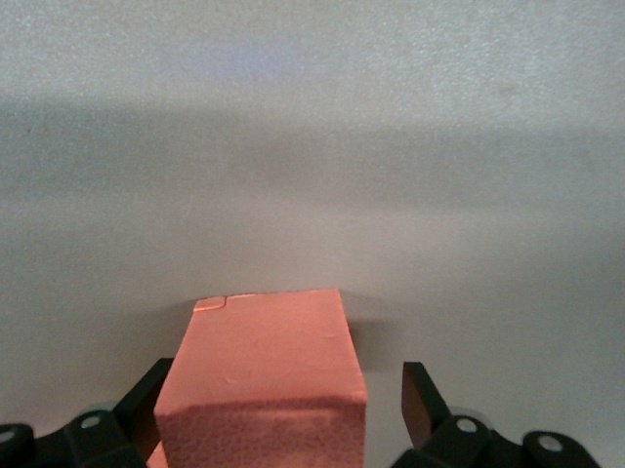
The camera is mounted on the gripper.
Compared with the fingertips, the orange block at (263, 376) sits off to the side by 0.5 centimeters left.
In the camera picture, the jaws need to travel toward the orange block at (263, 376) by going up.
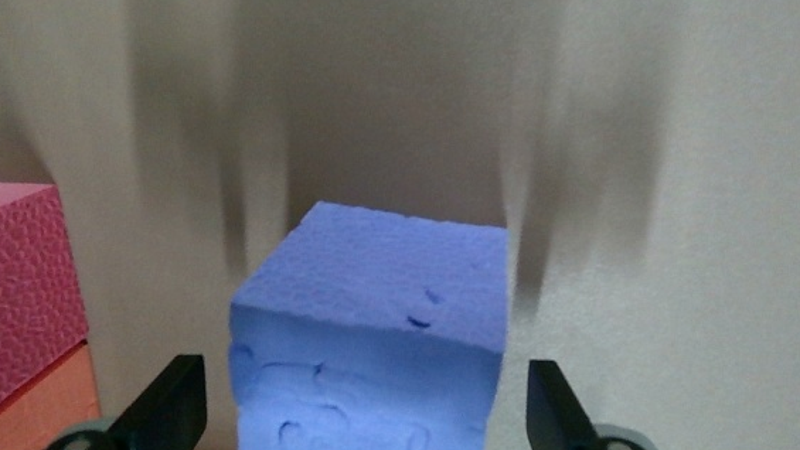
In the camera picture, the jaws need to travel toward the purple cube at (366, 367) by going up.
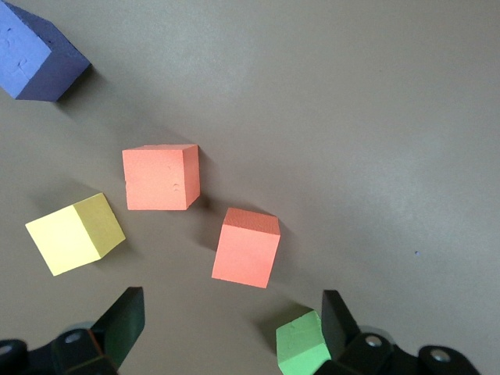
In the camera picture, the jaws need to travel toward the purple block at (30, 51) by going up.
